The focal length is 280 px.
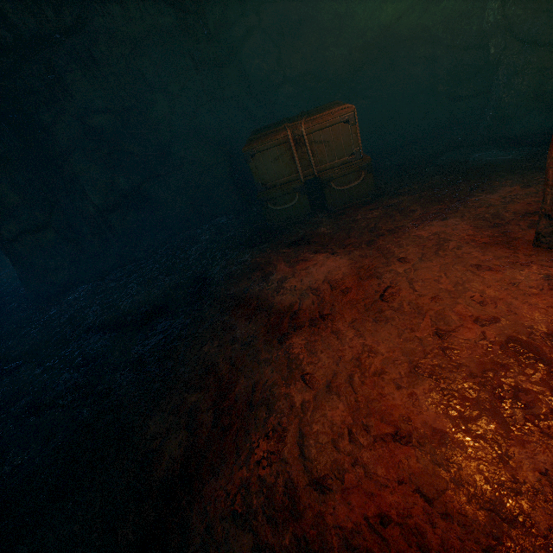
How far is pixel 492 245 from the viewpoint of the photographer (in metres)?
3.43

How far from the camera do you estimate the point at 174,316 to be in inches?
181

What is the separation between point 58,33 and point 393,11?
6.87 metres

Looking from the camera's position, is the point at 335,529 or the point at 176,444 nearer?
the point at 335,529

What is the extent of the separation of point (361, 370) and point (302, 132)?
158 inches

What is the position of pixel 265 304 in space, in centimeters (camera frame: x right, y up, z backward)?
(-16, -41, -401)

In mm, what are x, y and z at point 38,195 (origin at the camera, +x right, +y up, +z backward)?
(-5488, 1863, -6375)

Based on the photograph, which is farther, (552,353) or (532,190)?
(532,190)

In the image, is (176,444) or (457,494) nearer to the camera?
(457,494)

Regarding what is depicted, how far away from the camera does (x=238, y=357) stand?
3.40m

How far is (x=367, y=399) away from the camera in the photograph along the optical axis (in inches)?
94.2

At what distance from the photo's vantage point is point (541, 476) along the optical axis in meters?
1.71

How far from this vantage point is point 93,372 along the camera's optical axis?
400 centimetres

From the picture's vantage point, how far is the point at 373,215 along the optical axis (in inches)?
197

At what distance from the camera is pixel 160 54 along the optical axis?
6.95 m

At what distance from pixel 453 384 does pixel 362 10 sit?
808 cm

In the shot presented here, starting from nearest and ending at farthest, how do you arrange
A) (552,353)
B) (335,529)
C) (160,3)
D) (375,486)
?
(335,529)
(375,486)
(552,353)
(160,3)

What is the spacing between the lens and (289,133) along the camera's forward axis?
480 cm

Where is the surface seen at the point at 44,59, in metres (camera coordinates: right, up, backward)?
(-4.72, 4.42, -5.62)

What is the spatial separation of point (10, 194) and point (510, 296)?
877 cm

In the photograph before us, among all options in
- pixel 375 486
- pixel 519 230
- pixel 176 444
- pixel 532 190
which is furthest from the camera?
pixel 532 190

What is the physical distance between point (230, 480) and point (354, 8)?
30.0 feet

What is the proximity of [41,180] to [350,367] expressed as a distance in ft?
27.1
